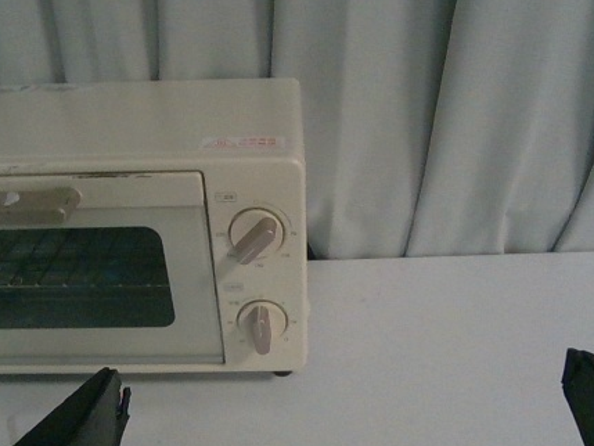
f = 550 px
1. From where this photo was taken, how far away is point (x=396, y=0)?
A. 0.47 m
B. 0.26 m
A. 0.47 m
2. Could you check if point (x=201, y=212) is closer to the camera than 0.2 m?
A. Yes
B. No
B. No
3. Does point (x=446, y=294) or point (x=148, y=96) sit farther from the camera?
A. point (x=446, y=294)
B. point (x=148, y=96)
A. point (x=446, y=294)
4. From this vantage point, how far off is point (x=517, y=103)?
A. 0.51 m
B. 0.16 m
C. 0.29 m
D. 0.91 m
A. 0.51 m
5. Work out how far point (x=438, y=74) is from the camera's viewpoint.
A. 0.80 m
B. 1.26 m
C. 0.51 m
C. 0.51 m
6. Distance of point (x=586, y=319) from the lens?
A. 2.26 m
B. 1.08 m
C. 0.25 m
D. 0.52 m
D. 0.52 m
